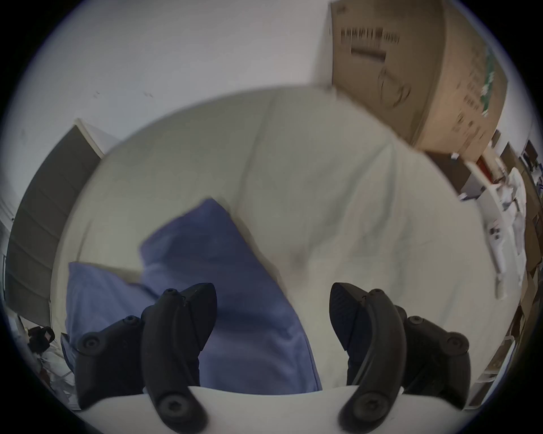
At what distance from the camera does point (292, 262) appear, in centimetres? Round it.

17

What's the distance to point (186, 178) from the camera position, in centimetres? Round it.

27

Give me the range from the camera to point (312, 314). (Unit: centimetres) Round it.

14

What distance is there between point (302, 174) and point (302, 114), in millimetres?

227

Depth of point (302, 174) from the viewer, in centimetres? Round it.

24

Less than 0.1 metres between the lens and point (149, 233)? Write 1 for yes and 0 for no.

0

